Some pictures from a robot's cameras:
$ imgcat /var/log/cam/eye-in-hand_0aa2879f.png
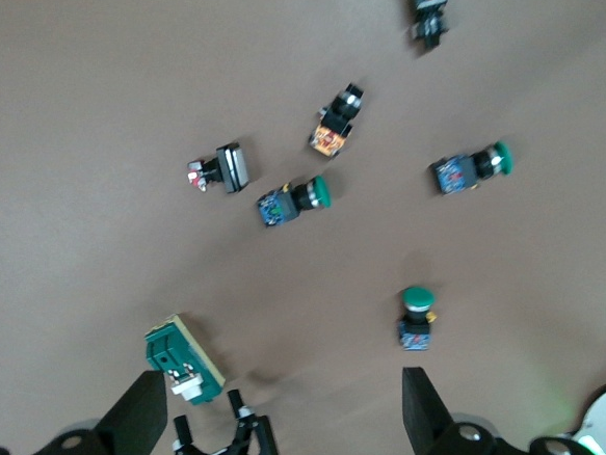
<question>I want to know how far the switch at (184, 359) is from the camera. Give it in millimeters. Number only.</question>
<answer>502</answer>
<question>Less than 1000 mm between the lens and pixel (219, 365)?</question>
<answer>yes</answer>
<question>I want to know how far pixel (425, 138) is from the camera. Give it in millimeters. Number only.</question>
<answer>445</answer>
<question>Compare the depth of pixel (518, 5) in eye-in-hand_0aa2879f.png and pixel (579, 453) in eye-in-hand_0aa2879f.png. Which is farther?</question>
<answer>pixel (518, 5) in eye-in-hand_0aa2879f.png</answer>
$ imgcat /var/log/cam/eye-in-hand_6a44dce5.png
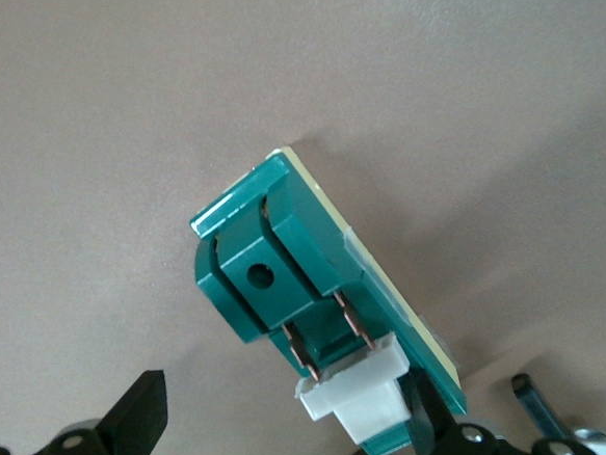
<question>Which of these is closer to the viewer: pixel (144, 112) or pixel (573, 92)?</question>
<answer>pixel (573, 92)</answer>
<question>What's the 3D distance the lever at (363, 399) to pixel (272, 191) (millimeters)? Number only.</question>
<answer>74</answer>
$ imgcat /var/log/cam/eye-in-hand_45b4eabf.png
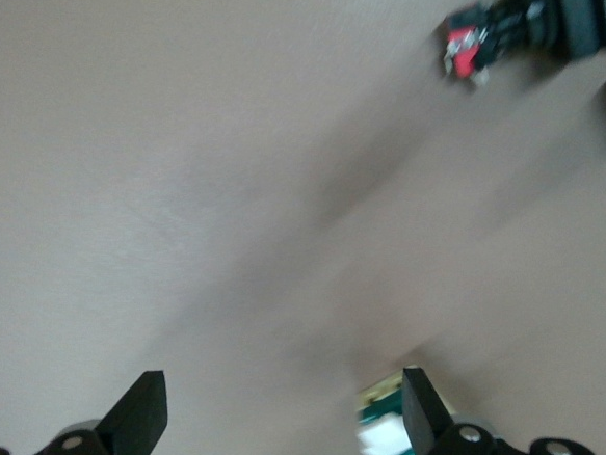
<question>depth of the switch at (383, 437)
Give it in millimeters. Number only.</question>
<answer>239</answer>
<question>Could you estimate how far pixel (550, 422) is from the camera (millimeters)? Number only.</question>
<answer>269</answer>
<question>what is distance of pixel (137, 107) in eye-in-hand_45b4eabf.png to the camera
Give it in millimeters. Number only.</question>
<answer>223</answer>
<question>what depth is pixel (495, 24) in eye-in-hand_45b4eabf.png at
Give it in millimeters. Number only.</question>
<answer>172</answer>
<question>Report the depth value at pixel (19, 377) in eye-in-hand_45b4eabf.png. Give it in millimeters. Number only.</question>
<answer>304</answer>
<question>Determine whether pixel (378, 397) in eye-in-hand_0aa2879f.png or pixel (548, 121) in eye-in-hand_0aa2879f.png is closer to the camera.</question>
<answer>pixel (548, 121) in eye-in-hand_0aa2879f.png</answer>
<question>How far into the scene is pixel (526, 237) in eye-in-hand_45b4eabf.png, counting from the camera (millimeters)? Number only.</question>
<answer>225</answer>
